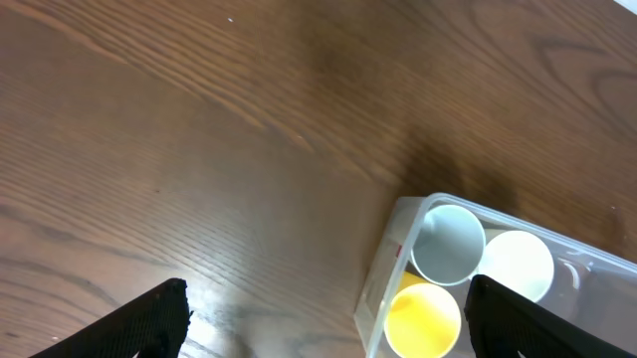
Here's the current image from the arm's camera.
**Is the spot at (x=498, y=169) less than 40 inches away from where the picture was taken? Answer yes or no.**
yes

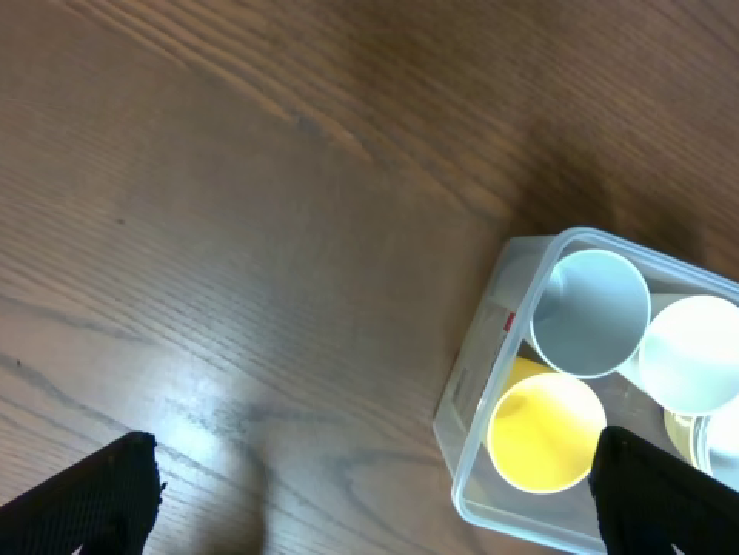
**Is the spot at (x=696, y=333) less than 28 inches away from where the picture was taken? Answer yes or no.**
yes

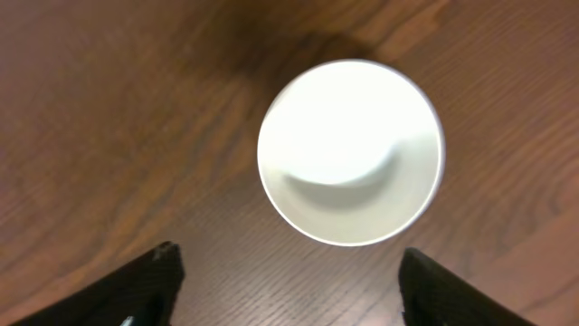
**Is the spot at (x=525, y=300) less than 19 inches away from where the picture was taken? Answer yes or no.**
yes

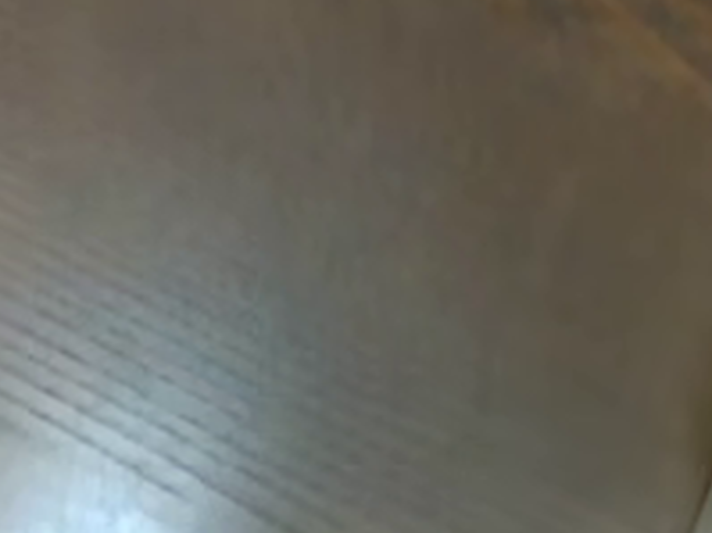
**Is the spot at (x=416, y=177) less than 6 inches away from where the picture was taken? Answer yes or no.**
no

